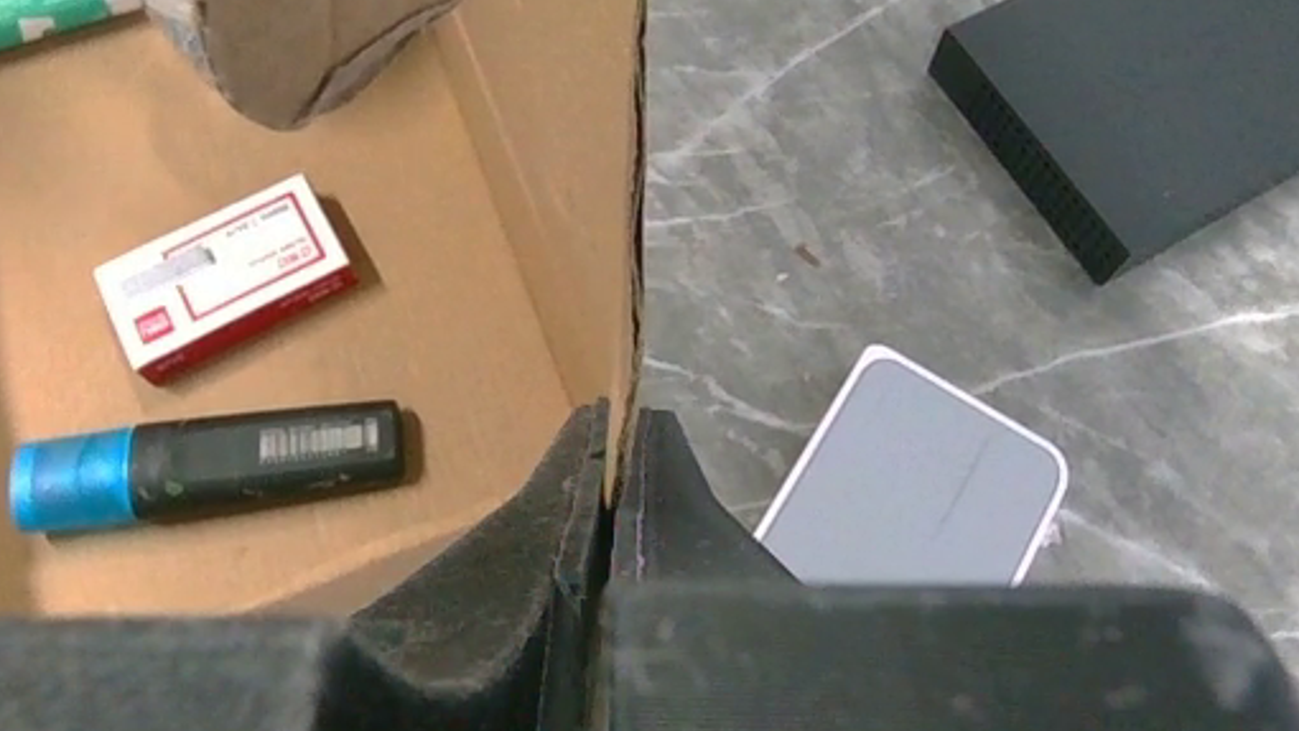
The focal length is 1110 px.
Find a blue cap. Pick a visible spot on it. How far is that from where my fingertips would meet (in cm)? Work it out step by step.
Where the fingertips would meet: at (629, 439), depth ≈ 14.9 cm
Blue cap: at (70, 495), depth ≈ 30.1 cm
Forward = object depth - fingertip depth = 30.1 - 14.9 = 15.2 cm
Right of the fingertips ≈ -15.9 cm
Down from the fingertips ≈ 3.5 cm
Total distance = √(forward² + right² + down²) = √(15.2² + (-15.9)² + 3.5²) = 22.3 cm
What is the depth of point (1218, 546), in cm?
33.4
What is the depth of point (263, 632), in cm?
3.3
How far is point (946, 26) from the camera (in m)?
0.409
